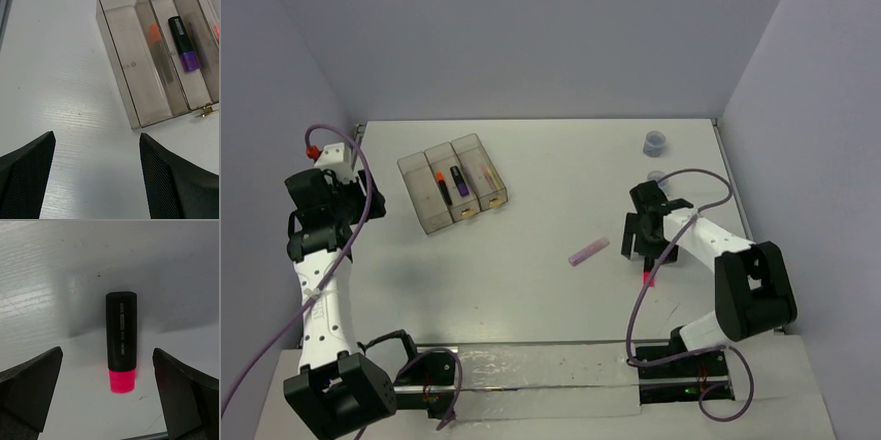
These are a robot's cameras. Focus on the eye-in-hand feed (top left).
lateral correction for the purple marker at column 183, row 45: right
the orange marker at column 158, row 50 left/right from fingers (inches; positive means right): 3.7
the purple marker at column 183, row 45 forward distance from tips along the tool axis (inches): 9.9
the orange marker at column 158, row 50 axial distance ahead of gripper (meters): 0.221
